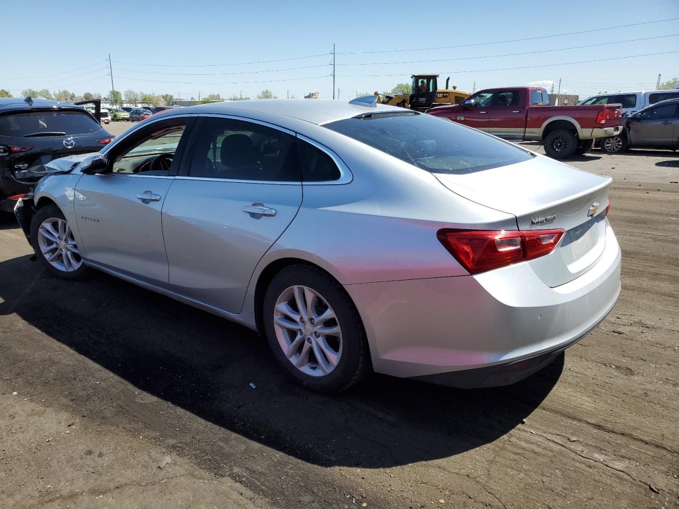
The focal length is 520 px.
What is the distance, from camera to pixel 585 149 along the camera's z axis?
15.0 meters

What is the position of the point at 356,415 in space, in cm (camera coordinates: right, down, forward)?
(10, 91, 291)

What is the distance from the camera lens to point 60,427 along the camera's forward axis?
2850mm

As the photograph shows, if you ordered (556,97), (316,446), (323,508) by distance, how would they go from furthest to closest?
(556,97) → (316,446) → (323,508)

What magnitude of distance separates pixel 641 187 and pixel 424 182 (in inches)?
343

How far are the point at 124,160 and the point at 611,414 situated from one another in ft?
13.4

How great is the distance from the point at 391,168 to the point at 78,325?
2.87 meters

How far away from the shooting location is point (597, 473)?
7.90ft

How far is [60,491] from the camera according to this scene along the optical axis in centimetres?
238

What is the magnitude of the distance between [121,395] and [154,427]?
447 millimetres

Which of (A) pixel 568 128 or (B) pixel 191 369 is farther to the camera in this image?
(A) pixel 568 128

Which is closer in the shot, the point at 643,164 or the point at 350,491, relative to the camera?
the point at 350,491

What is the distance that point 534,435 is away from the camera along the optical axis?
8.84 ft

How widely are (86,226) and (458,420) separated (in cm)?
349

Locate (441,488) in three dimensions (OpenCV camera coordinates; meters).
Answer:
(0.46, 1.06, 2.35)

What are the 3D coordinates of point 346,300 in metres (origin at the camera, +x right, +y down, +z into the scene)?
(0.04, 0.25, 2.77)

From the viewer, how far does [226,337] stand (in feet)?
12.9

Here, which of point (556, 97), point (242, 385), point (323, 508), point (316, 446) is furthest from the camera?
point (556, 97)

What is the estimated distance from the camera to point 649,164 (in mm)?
13312

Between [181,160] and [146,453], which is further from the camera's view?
[181,160]

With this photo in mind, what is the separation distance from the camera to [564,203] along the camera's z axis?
103 inches

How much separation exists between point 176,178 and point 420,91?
25.7 m

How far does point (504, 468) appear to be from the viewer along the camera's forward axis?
2465 mm
